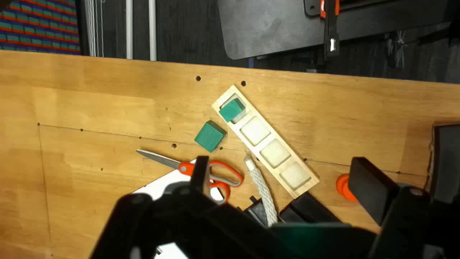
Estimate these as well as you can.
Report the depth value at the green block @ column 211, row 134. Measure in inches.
about 17.8 in
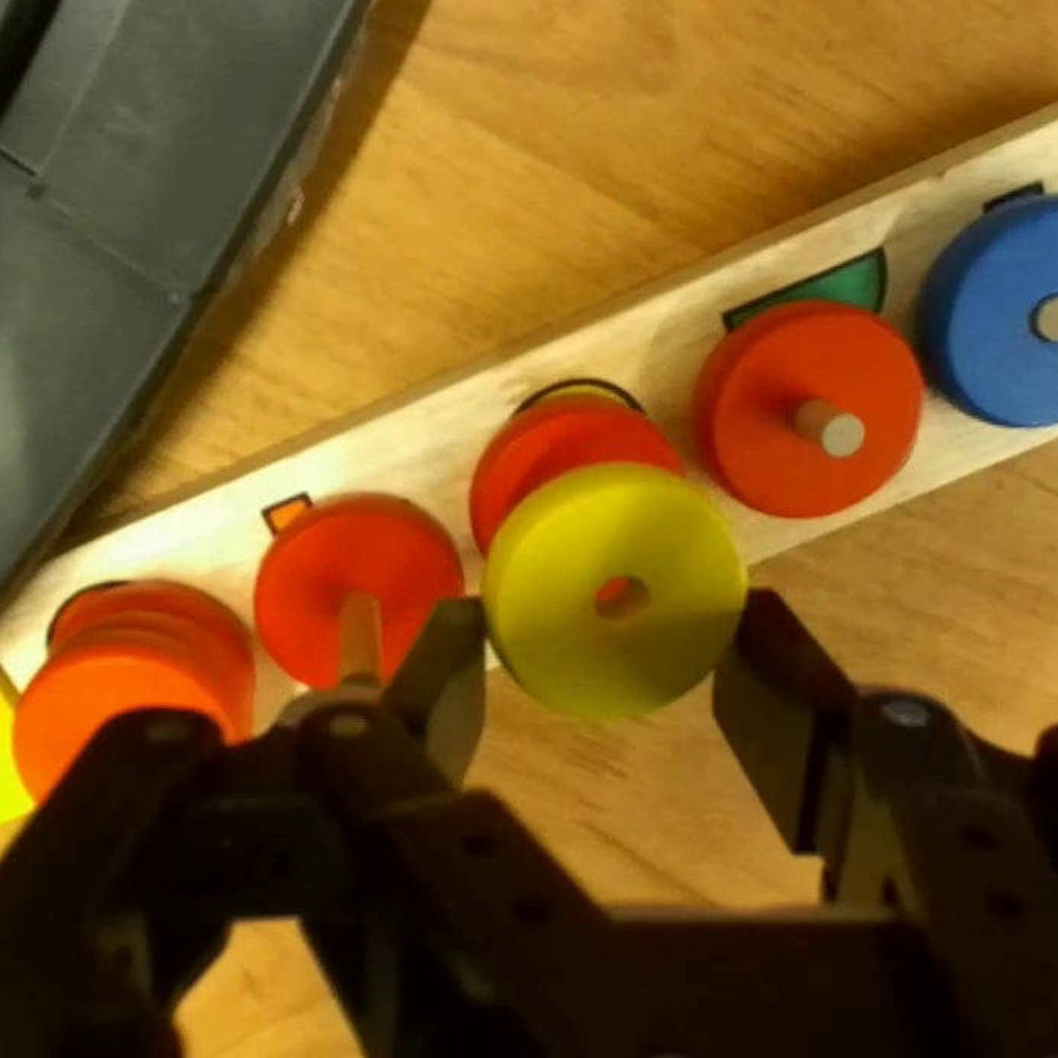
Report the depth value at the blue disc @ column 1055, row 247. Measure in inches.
about 7.0 in
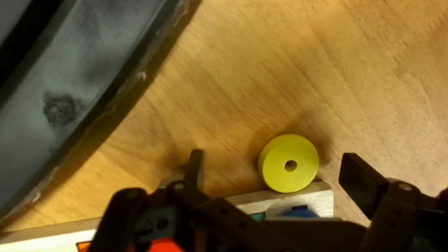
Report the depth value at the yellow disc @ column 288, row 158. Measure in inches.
about 6.1 in
